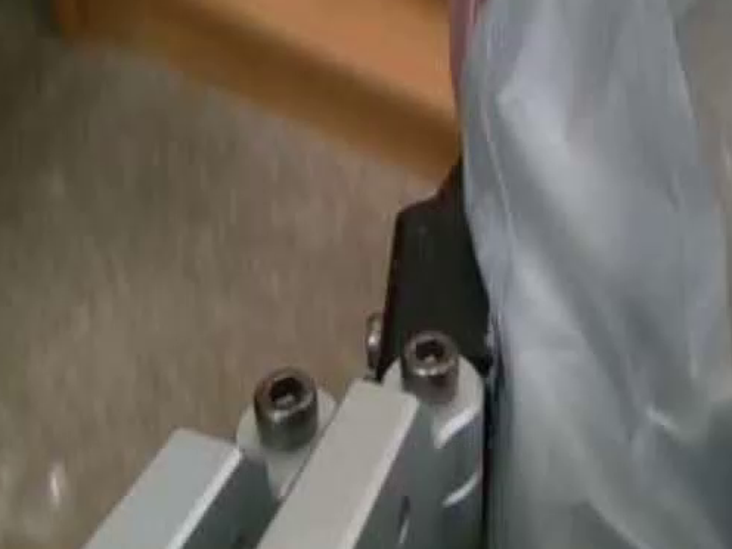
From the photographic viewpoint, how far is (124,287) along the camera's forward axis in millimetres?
429

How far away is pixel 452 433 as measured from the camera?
0.093m

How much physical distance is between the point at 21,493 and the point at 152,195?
14.7 centimetres

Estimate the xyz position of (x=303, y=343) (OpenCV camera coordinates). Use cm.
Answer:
(-3.5, 3.0, 43.6)

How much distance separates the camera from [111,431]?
15.42 inches

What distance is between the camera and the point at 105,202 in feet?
1.476

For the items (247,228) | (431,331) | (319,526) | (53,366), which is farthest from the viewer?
(247,228)

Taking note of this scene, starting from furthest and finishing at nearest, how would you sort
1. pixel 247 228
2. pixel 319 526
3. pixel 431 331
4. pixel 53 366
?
pixel 247 228, pixel 53 366, pixel 431 331, pixel 319 526

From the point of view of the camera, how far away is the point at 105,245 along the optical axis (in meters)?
0.438

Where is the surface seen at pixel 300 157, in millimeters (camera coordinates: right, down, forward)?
(-43, -60, 492)

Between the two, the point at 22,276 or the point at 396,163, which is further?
the point at 396,163

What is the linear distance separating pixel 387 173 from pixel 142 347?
0.595 ft

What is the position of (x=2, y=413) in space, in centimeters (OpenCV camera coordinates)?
(-17.9, 5.1, 38.7)

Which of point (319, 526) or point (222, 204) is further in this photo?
point (222, 204)

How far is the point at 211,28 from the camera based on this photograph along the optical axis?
1.547 feet

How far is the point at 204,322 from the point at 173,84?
14.0 cm

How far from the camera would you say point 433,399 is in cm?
9.6

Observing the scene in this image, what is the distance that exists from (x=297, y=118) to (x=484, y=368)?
41.7 centimetres

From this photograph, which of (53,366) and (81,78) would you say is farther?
(81,78)

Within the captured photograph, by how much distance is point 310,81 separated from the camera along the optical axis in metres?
0.479

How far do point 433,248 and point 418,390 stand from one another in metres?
0.026

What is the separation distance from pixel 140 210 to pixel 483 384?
0.386m

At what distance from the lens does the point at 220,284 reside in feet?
1.448
